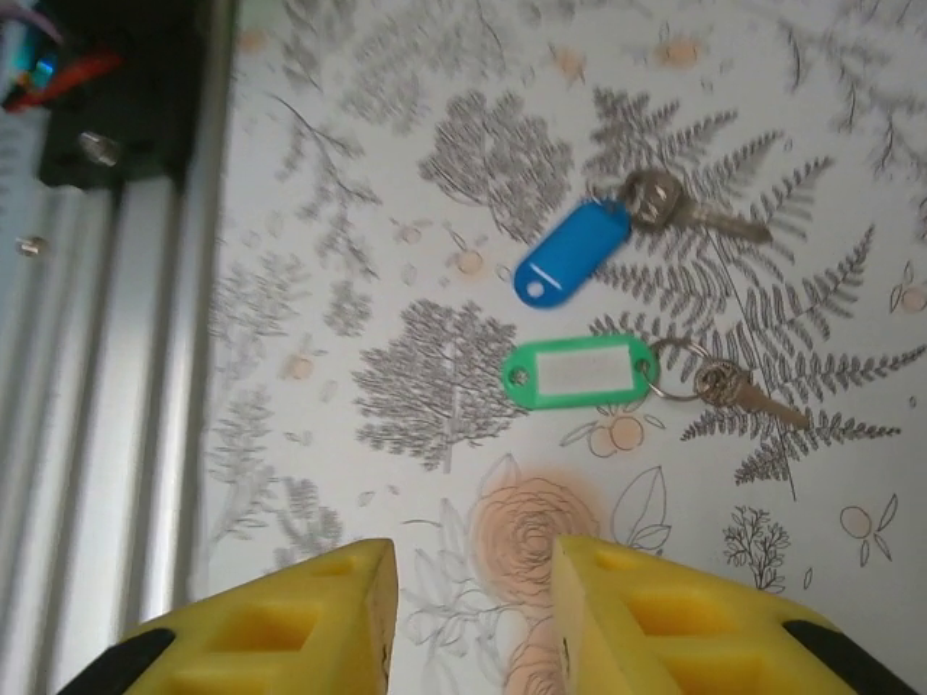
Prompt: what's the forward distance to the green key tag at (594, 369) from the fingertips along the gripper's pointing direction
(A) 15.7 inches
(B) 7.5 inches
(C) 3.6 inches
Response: C

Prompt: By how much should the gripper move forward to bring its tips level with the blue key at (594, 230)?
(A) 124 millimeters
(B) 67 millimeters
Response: A

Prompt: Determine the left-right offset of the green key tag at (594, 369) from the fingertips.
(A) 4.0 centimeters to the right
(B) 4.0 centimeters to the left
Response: A

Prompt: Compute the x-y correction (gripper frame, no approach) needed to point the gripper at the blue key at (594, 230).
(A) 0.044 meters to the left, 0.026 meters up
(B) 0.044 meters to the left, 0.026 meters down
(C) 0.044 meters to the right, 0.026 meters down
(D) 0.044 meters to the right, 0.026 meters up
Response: D

